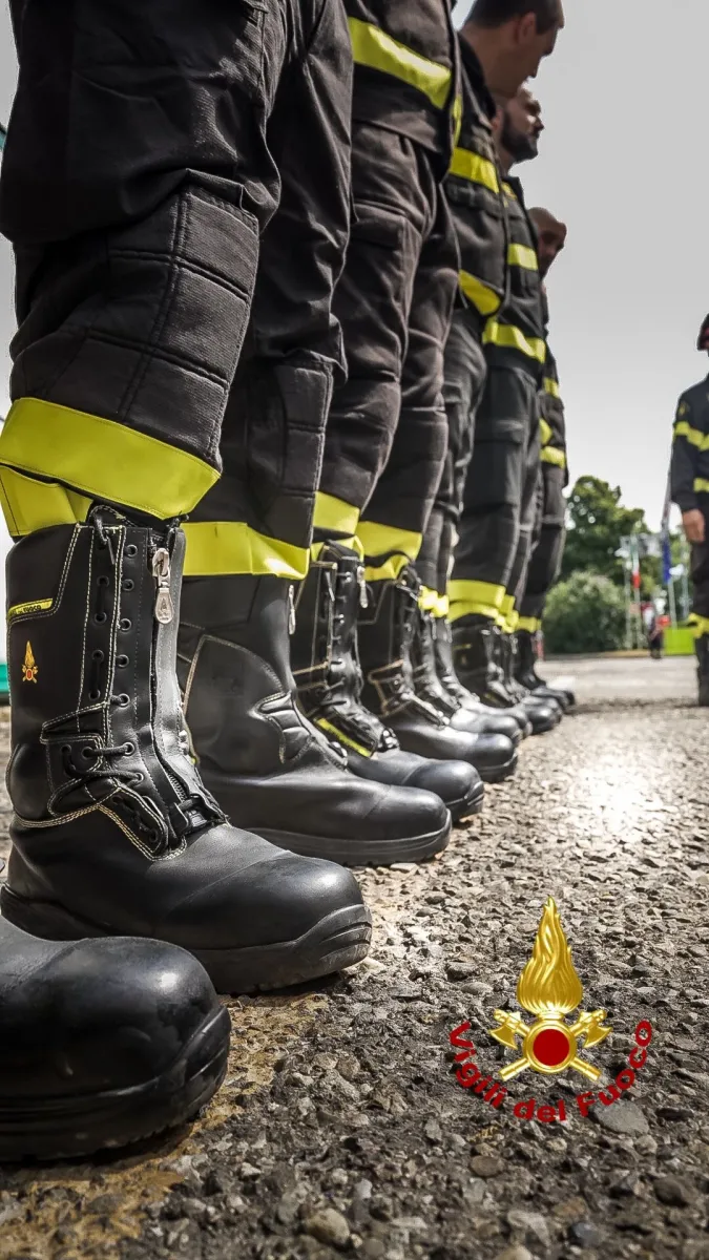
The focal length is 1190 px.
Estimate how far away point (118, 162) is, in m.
1.13
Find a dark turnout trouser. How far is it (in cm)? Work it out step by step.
Location: (391, 353)
Edges: (376, 575), (402, 138)
Size in pixels = √((402 - 376)² + (575 - 138)²) = 438 px
Real size ≈ 68.6 cm
Distance = focal length · real size / size in pixels = 1190 · 68.6 / 438 = 186.4 cm
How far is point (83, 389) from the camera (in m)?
1.12
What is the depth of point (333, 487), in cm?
176.5
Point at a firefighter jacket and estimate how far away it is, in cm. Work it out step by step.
Location: (478, 197)
Edges: (463, 39), (481, 329)
Size in pixels = √((481 - 463)² + (329 - 39)²) = 291 px
Real size ≈ 65.0 cm
Distance = focal length · real size / size in pixels = 1190 · 65.0 / 291 = 265.8 cm
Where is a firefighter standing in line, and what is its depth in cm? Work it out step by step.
Location: (505, 456)
Edges: (489, 698), (525, 88)
Size in pixels = √((525 - 489)² + (698 - 88)²) = 611 px
Real size ≈ 162.7 cm
Distance = focal length · real size / size in pixels = 1190 · 162.7 / 611 = 316.9 cm
